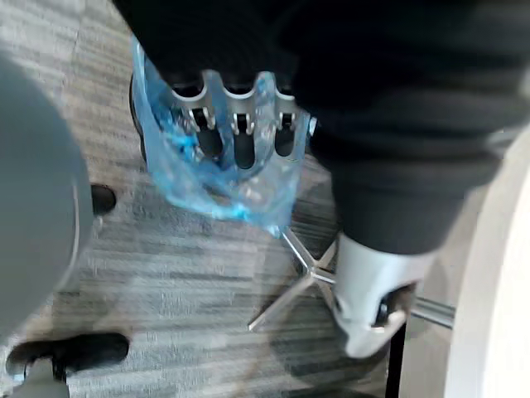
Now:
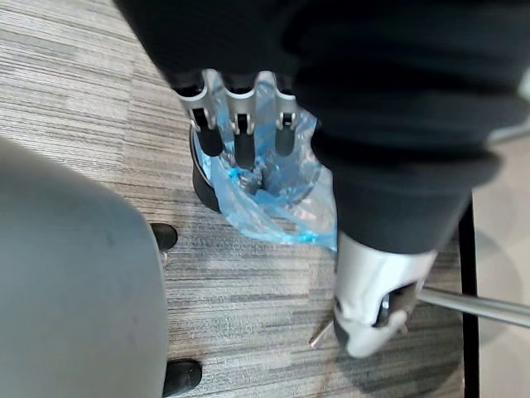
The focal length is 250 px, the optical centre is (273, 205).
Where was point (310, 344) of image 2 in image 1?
[248, 327]
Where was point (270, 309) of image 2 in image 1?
[211, 290]
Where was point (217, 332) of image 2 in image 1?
[151, 307]
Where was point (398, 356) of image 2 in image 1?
[331, 344]
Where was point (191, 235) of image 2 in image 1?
[133, 203]
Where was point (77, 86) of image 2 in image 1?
[15, 13]
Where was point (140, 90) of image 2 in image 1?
[90, 32]
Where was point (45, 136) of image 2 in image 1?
out of view
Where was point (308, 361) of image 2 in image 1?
[244, 343]
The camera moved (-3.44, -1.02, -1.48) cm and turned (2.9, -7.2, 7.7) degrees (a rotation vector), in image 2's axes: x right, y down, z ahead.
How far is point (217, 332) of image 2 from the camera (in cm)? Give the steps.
Match in image 1: (151, 307)
Lens distortion: small
Without the rotation = (151, 307) rotated by (-2.9, 7.2, -7.7) degrees = (200, 330)
Parallax in x = 200 − 217 = -17 px
Pixels from centre = 200 − 273 = -73 px
Depth = (focal length × move right − pixels from centre × move ahead) / parallax = (250 × (-3.44) − (-73) × (-1.48)) / (-17) = (-860 − 108.04) / (-17) = -968.04 / (-17) = 56.9 cm
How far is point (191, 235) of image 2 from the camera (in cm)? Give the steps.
Match in image 1: (133, 203)
Lens distortion: small
Without the rotation = (133, 203) rotated by (-2.9, 7.2, -7.7) degrees = (173, 231)
Parallax in x = 173 − 191 = -18 px
Pixels from centre = 173 − 273 = -100 px
Depth = (focal length × move right − pixels from centre × move ahead) / parallax = (250 × (-3.44) − (-100) × (-1.48)) / (-18) = (-860 − 148) / (-18) = -1008 / (-18) = 56.0 cm
